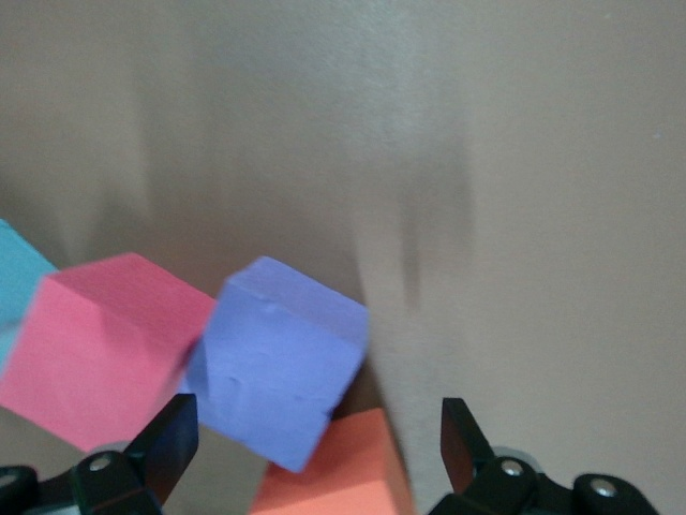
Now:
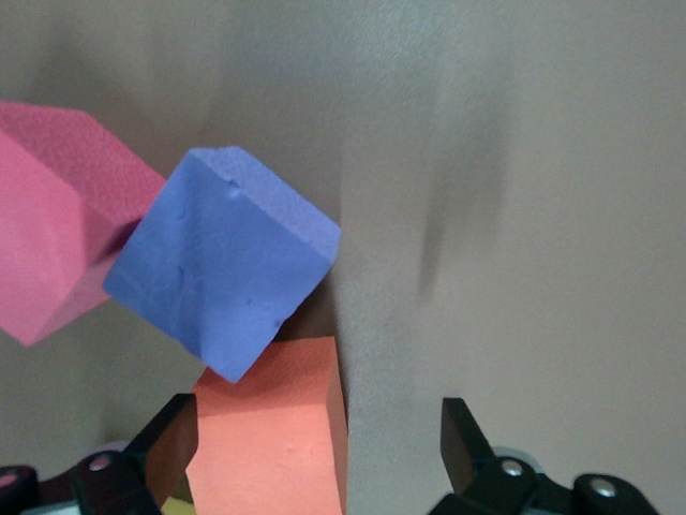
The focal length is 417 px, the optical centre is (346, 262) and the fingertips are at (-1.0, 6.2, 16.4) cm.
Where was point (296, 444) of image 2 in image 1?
out of view
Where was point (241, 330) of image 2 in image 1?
[295, 424]
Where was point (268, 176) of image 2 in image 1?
[294, 277]
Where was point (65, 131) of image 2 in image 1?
[123, 277]
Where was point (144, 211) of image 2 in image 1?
[198, 333]
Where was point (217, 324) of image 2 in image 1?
[273, 423]
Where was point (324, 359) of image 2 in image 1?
[376, 433]
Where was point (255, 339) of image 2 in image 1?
[308, 430]
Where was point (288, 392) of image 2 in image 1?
[348, 471]
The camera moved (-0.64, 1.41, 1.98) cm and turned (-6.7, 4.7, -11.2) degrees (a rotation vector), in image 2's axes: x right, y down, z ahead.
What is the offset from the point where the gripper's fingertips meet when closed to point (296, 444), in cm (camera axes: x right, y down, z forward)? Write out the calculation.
In image 1: out of view, so can't triangulate
Estimated depth ≈ 15.5 cm
Right of the camera = (x - centre x) * depth / focal length = (296 - 346) * 15.5 / 417 = -1.9 cm
Down from the camera = (y - centre y) * depth / focal length = (444 - 262) * 15.5 / 417 = 6.8 cm
From the fingertips = (right, down, depth) - fingertips = (-1.9, 6.8, 15.5) - (-1.0, 6.2, 16.4) = (-0.9, 0.6, -0.9) cm
Would closing now pinch that exact spot? yes
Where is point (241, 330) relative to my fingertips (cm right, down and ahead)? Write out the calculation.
In image 1: (295, 424)
Lens distortion: small
With the camera's turn undone = (295, 424) rotated by (6.7, -4.7, 11.2) degrees = (237, 357)
Shift in y = 357 - 330 = 27 px
Pixels from centre = 357 - 262 = 95 px
Depth = (focal length * move down - pixels from centre * move ahead) / shift = (417 * 1.41 - 95 * 1.98) / 27 = (587.97 - 188.1) / 27 = 399.87 / 27 = 14.8 cm
Right of the camera = (x - centre x) * depth / focal length = (241 - 346) * 14.8 / 417 = -3.7 cm
Down from the camera = (y - centre y) * depth / focal length = (330 - 262) * 14.8 / 417 = 2.4 cm
From the fingertips = (right, down, depth) - fingertips = (-3.7, 2.4, 14.8) - (-1.0, 6.2, 16.4) = (-2.7, -3.8, -1.6) cm
Would closing now pinch that exact spot? no
